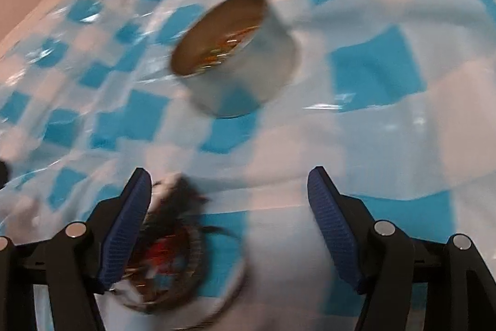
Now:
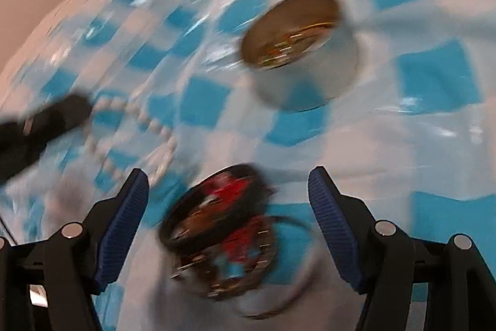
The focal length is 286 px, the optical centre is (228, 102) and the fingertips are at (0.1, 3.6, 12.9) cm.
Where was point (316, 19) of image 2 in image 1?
[251, 21]
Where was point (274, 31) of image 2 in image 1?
[210, 37]
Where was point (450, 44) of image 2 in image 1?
[389, 32]
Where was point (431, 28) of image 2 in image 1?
[368, 17]
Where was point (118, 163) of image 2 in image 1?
[69, 181]
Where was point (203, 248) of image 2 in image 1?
[138, 260]
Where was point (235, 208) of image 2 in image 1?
[158, 219]
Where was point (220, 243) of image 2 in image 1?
[150, 256]
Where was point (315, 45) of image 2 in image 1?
[240, 46]
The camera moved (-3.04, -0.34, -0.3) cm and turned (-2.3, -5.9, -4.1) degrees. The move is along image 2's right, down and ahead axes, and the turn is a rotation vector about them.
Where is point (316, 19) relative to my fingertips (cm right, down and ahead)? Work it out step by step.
In image 1: (251, 21)
Lens distortion: too large to triangulate
Depth ≈ 24.1 cm
Right of the camera ≈ 7.9 cm
Down from the camera ≈ -7.5 cm
From the fingertips = (right, down, depth) - fingertips = (7.9, -7.5, 24.1) - (0.1, 3.6, 12.9) = (7.8, -11.1, 11.2) cm
Would the fingertips close on that exact spot? no
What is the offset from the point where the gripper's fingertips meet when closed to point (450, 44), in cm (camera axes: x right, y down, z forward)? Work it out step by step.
In image 1: (389, 32)
Lens distortion: too large to triangulate
Depth ≈ 14.8 cm
Right of the camera ≈ 15.2 cm
Down from the camera ≈ -4.0 cm
From the fingertips = (right, down, depth) - fingertips = (15.2, -4.0, 14.8) - (0.1, 3.6, 12.9) = (15.1, -7.6, 1.9) cm
Would the fingertips close on that exact spot? no
